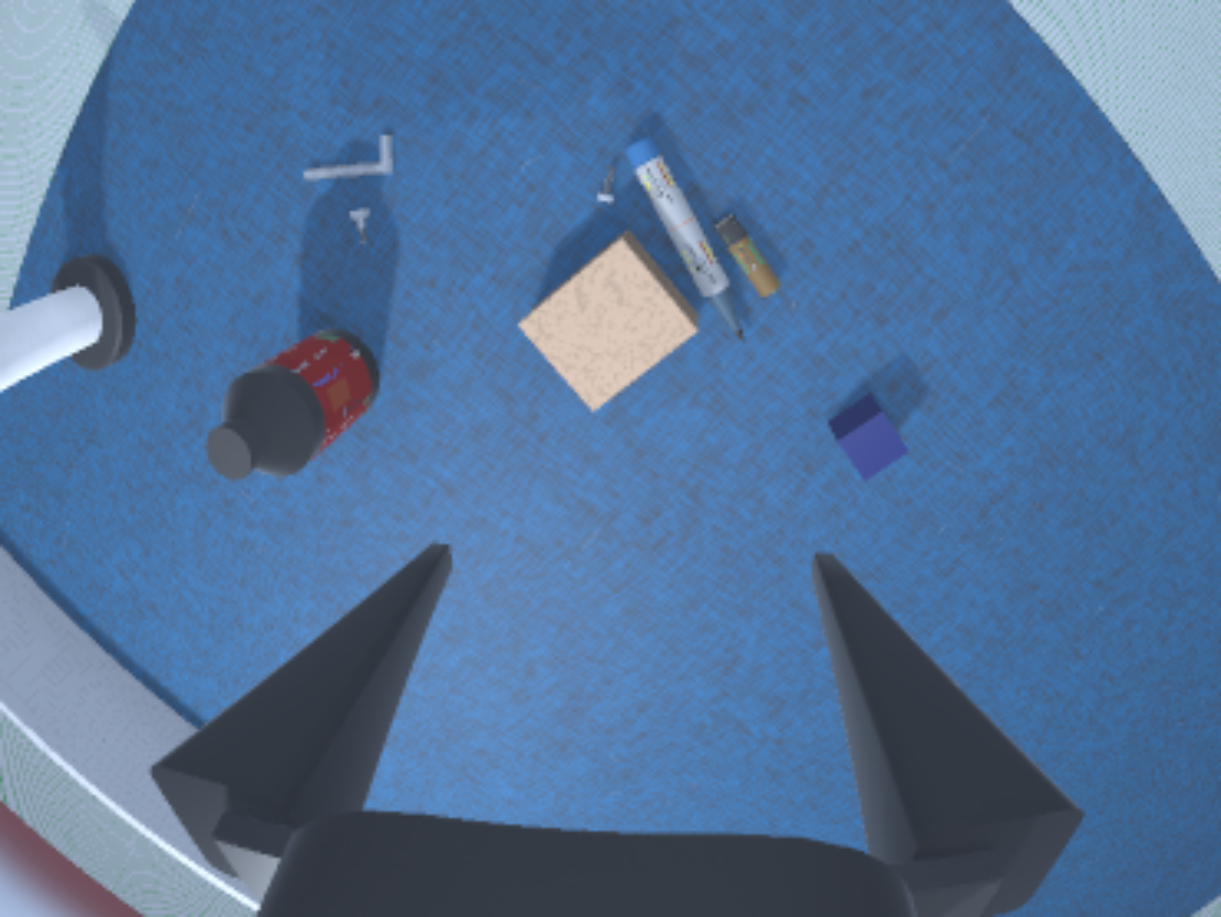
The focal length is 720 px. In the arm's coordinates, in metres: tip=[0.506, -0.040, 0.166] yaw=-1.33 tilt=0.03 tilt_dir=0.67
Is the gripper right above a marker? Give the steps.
Marker: at (684, 229)
Spot straight below the gripper: (663, 324)
Offset right in the image: about 0.010 m
Offset up in the image: about 0.050 m
Image right, in the arm's axes = (cos(yaw), sin(yaw)) = (cos(-1.33), sin(-1.33)) = (0.238, -0.971)
Image up, in the arm's axes = (-sin(yaw), cos(yaw)) = (0.971, 0.238)
Move = offset right * image right + offset up * image up = 0.010 * (0.238, -0.971) + 0.050 * (0.971, 0.238) = (0.051, 0.002) m
New position = tip + move = (0.506, -0.040) + (0.051, 0.002) = (0.557, -0.038) m
Length of the move = sqrt(0.051^2 + 0.002^2) = 0.051 m
Lined up (within 0.02 m)? 0.051 >= 0.02, so no
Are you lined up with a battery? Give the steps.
Battery: at (747, 255)
Spot straight below the gripper: (663, 324)
Offset right in the image: about 0.047 m
Offset up in the image: about 0.035 m
Image right, in the arm's axes = (cos(yaw), sin(yaw)) = (cos(-1.33), sin(-1.33)) = (0.238, -0.971)
Image up, in the arm's axes = (-sin(yaw), cos(yaw)) = (0.971, 0.238)
Move = offset right * image right + offset up * image up = 0.047 * (0.238, -0.971) + 0.035 * (0.971, 0.238) = (0.045, -0.037) m
New position = tip + move = (0.506, -0.040) + (0.045, -0.037) = (0.551, -0.077) m
Length of the move = sqrt(0.045^2 + (-0.037)^2) = 0.058 m
Lined up (within 0.02 m)? 0.058 >= 0.02, so no
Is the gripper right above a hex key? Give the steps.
Hex key: at (358, 169)
Spot straight below the gripper: (663, 324)
Offset right in the image: about -0.191 m
Offset up in the image: about 0.090 m
Image right, in the arm's axes = (cos(yaw), sin(yaw)) = (cos(-1.33), sin(-1.33)) = (0.238, -0.971)
Image up, in the arm's axes = (-sin(yaw), cos(yaw)) = (0.971, 0.238)
Move = offset right * image right + offset up * image up = -0.191 * (0.238, -0.971) + 0.090 * (0.971, 0.238) = (0.042, 0.207) m
New position = tip + move = (0.506, -0.040) + (0.042, 0.207) = (0.548, 0.167) m
Length of the move = sqrt(0.042^2 + 0.207^2) = 0.211 m
Lined up (within 0.02 m)? 0.211 >= 0.02, so no
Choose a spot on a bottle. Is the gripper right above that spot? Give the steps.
Bottle: at (295, 407)
Spot straight below the gripper: (663, 324)
Offset right in the image: about -0.197 m
Offset up in the image: about -0.032 m
Image right, in the arm's axes = (cos(yaw), sin(yaw)) = (cos(-1.33), sin(-1.33)) = (0.238, -0.971)
Image up, in the arm's axes = (-sin(yaw), cos(yaw)) = (0.971, 0.238)
Move = offset right * image right + offset up * image up = -0.197 * (0.238, -0.971) + (-0.032) * (0.971, 0.238) = (-0.078, 0.184) m
New position = tip + move = (0.506, -0.040) + (-0.078, 0.184) = (0.428, 0.144) m
Length of the move = sqrt((-0.078)^2 + 0.184^2) = 0.200 m
Lined up (within 0.02 m)? 0.200 >= 0.02, so no
